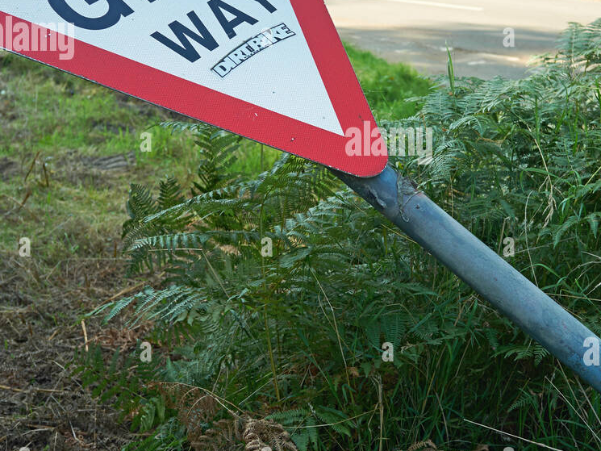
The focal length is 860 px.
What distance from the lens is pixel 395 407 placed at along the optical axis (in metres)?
2.39

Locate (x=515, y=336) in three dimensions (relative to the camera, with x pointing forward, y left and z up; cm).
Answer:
(238, -60, -31)

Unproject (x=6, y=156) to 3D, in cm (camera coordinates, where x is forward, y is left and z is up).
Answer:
(584, 192, 46)

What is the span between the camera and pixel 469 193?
2.68 metres

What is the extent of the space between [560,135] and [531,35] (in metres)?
9.57

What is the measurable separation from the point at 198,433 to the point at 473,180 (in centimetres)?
113

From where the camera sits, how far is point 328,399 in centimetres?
238

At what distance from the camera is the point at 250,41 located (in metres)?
1.57

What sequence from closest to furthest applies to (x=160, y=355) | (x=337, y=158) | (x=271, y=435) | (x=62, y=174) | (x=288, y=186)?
(x=337, y=158) < (x=271, y=435) < (x=288, y=186) < (x=160, y=355) < (x=62, y=174)

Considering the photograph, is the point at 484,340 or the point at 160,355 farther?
the point at 160,355

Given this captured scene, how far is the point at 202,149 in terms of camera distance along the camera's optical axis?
11.3ft

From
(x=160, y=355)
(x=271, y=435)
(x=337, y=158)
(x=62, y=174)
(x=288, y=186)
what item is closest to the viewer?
(x=337, y=158)

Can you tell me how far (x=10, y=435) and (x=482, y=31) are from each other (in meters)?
10.5

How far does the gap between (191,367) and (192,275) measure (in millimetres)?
296

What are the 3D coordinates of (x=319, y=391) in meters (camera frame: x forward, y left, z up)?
(2.32, -0.05, -0.44)

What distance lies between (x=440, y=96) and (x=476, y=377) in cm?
106

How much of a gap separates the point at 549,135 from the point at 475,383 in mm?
940

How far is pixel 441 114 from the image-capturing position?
9.61ft

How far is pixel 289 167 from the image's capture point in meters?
2.51

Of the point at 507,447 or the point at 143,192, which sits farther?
the point at 143,192

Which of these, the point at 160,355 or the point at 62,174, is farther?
the point at 62,174

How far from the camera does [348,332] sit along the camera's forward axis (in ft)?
7.95

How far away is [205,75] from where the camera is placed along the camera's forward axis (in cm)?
153
